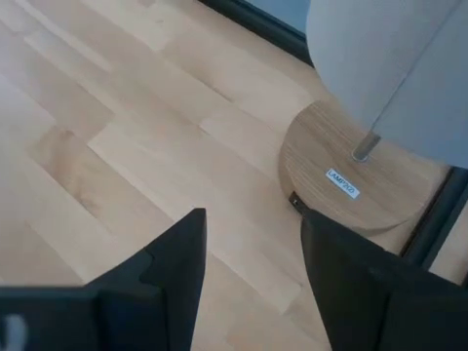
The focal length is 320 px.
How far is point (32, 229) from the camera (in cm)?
30.4
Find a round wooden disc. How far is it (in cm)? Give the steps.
Location: (395, 178)
Edge pixels: (286, 136), (416, 211)
Size in pixels = √((416 - 286)² + (211 - 136)²) = 150 px
Physical size ≈ 13.1 cm
Distance from the camera = focal length · physical size / size in pixels = 320 · 13.1 / 150 = 27.9 cm
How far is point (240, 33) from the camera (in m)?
0.394
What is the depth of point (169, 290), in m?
0.061
